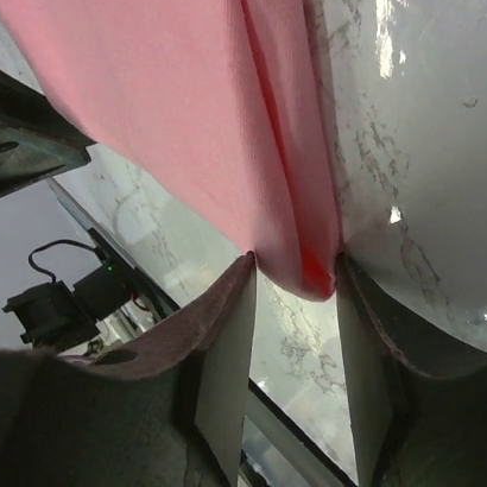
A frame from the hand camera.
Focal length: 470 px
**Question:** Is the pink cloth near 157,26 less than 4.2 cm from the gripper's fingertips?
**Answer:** no

